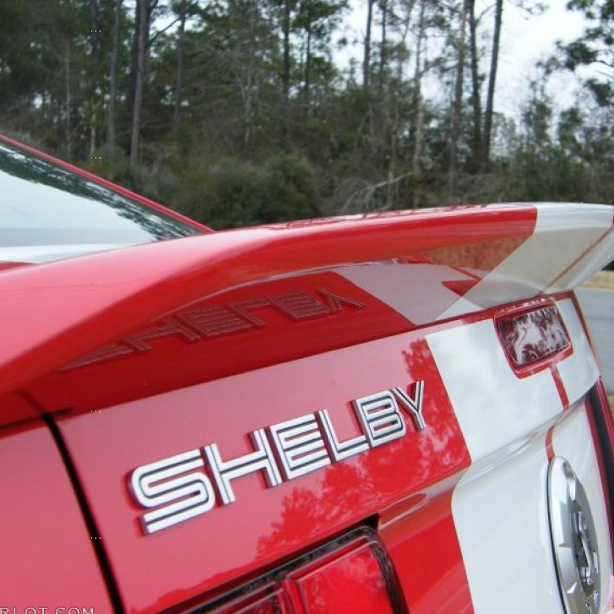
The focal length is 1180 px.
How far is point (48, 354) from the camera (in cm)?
79.8
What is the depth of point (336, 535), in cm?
96.2
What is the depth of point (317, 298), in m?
0.99
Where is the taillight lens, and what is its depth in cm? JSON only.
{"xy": [613, 478], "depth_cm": 146.9}
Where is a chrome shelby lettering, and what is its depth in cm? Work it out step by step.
Location: (268, 456)
Opposite edges: (136, 500), (421, 404)
Apparent span = sqrt((421 - 136)^2 + (500 - 404)^2) = 301 px
Physical span ≈ 23.6 cm
Distance = focal length * physical span / apparent span = 1180 * 23.6 / 301 = 92.5 cm
